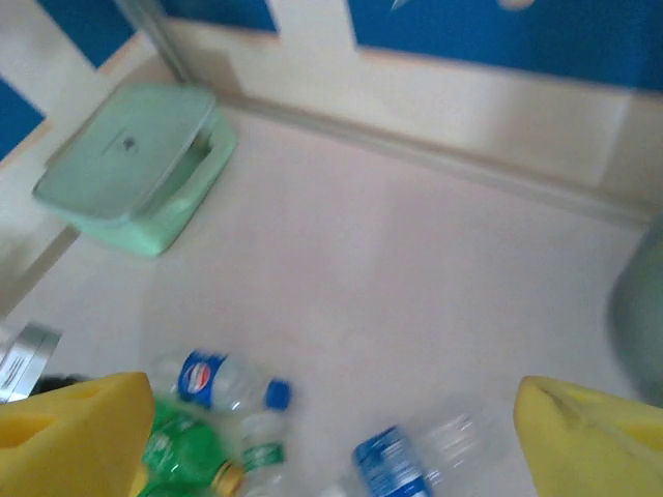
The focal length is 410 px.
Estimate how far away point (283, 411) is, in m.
0.43
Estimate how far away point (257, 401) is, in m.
0.41
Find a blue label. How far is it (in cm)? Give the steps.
Pixel: (201, 367)
Edges: (192, 401), (206, 352)
Size in the image = sqrt((206 - 192)^2 + (401 - 352)^2) = 51 px
True size ≈ 5.0 cm
Distance = focal length * true size / size in the image = 410 * 5.0 / 51 = 40.2 cm
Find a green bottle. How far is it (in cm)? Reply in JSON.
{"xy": [184, 452], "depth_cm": 38.3}
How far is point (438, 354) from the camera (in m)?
0.42
